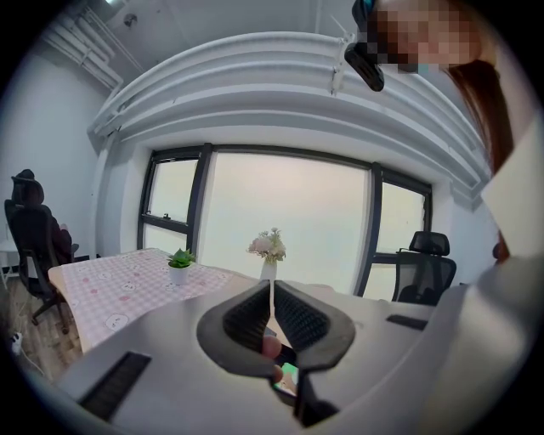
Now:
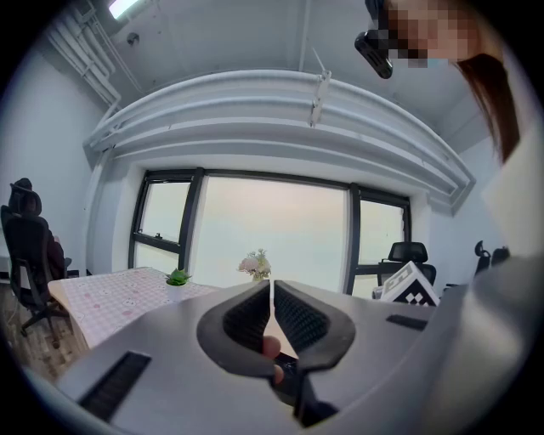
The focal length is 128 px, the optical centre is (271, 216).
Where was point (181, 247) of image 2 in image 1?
[189, 227]
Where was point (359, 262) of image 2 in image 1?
[378, 250]
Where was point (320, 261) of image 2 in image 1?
[335, 246]
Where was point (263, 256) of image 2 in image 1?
[277, 236]
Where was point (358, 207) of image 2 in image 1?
[379, 190]
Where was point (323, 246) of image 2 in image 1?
[340, 230]
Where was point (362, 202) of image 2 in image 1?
[384, 185]
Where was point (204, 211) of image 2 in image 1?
[213, 190]
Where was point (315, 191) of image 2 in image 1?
[334, 169]
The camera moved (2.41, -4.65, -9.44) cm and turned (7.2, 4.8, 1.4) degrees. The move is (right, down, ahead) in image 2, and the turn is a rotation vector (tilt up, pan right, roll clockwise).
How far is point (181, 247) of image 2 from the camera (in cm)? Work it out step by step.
Match in image 1: (189, 227)
Lens distortion: too large to triangulate
Estimated depth: about 115.3 cm
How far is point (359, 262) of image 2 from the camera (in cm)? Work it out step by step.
Match in image 1: (378, 250)
Lens distortion: too large to triangulate
Estimated depth: about 114.6 cm
